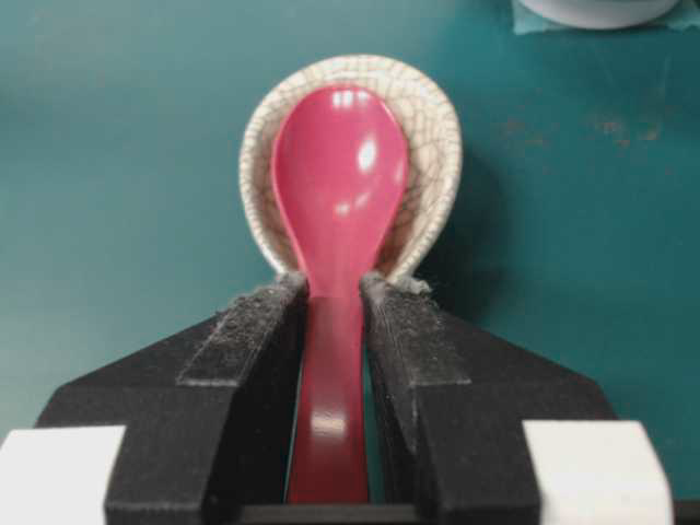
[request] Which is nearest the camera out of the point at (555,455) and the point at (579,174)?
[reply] The point at (555,455)
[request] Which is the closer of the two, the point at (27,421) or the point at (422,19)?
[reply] The point at (27,421)
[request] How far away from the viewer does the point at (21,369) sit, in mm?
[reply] Approximately 202 mm
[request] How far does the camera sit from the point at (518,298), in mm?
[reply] Approximately 196 mm
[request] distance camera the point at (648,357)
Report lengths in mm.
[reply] Approximately 182 mm
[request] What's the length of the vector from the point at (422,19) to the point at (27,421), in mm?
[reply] Approximately 193 mm
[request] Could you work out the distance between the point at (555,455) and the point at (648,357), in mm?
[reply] Approximately 118 mm
